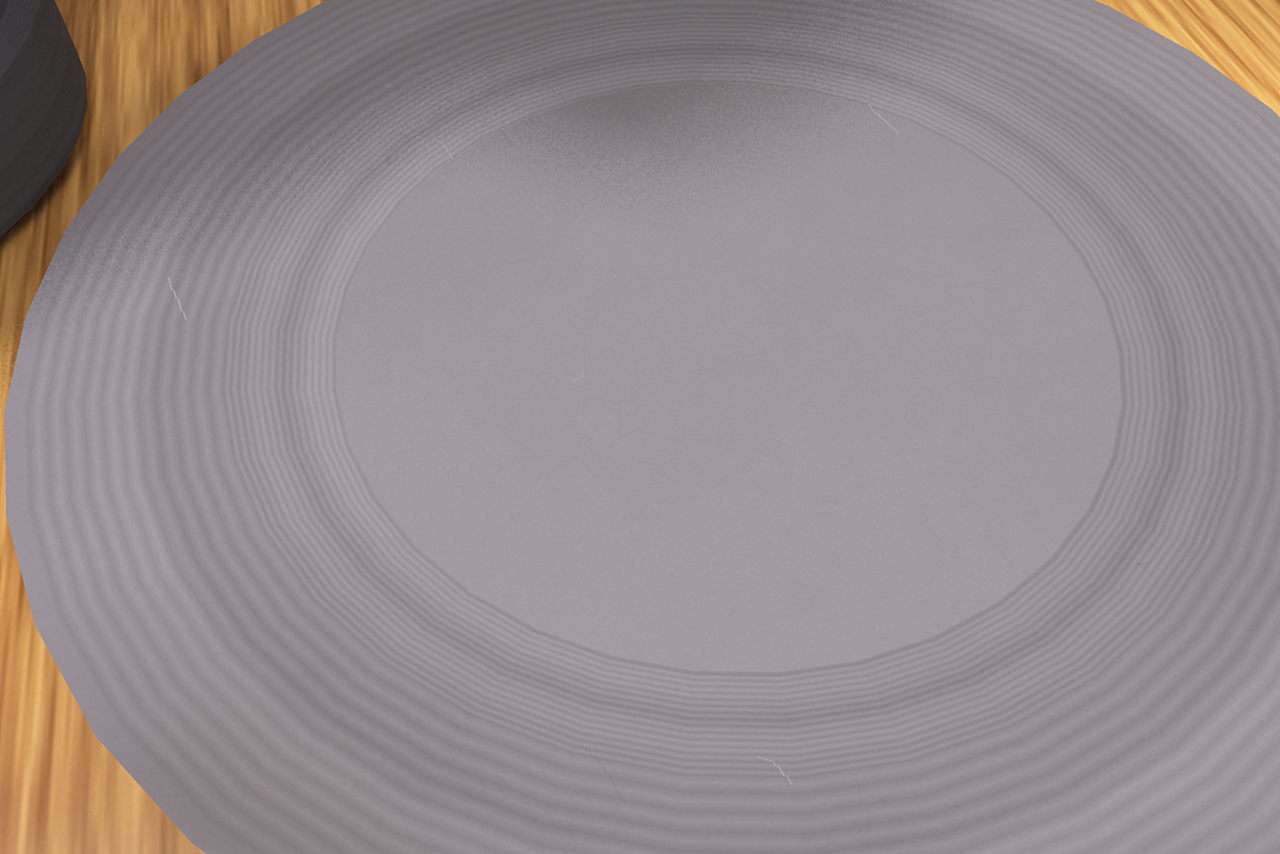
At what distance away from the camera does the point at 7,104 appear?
24.1 cm

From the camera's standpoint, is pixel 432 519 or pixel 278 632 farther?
pixel 432 519

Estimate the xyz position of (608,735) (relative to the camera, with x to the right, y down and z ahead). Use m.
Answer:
(-0.005, 0.046, 0.176)

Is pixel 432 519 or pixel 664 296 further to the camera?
pixel 664 296

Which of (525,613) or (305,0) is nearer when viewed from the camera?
(525,613)

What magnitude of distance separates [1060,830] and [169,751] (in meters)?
0.126

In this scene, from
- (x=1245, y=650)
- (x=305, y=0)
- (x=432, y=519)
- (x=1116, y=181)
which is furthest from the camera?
(x=305, y=0)

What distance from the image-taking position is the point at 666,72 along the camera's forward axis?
28.1 centimetres

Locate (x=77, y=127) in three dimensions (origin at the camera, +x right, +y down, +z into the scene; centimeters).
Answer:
(-12.7, -6.8, 26.7)

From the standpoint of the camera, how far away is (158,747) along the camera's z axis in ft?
0.556

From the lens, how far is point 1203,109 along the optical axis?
0.850 feet

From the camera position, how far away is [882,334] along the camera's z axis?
231 millimetres

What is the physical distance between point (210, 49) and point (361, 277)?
9.7 centimetres

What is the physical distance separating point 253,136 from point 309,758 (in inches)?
5.67

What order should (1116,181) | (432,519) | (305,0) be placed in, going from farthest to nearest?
1. (305,0)
2. (1116,181)
3. (432,519)

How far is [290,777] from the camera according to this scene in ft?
0.552

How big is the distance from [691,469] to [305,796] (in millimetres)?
85

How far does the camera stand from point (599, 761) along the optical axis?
0.172 meters

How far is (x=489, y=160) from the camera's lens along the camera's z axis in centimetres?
26.3

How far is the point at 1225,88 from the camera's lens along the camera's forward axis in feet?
0.860

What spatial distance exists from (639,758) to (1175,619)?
0.286 feet

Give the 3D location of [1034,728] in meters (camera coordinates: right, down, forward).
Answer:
(0.058, 0.045, 0.175)

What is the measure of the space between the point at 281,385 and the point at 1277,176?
0.673ft
